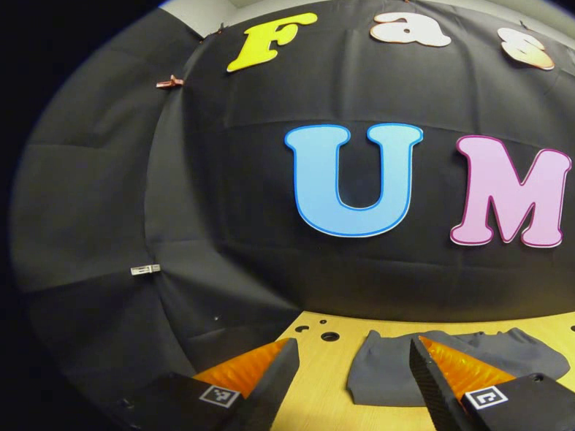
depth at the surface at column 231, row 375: 9.3 centimeters
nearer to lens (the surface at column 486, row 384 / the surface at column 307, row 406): The surface at column 486, row 384
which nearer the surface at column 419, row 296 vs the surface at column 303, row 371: The surface at column 303, row 371
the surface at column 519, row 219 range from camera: 36.1 centimeters
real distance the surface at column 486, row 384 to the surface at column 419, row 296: 60.5 centimeters
